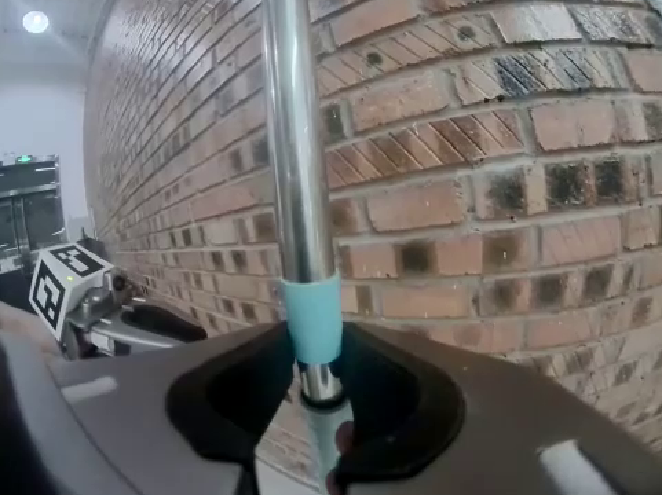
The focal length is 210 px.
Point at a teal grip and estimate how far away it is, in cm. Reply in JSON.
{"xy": [314, 318], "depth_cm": 8.5}
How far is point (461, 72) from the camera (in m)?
0.17
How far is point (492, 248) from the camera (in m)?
0.19
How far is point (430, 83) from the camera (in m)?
0.19
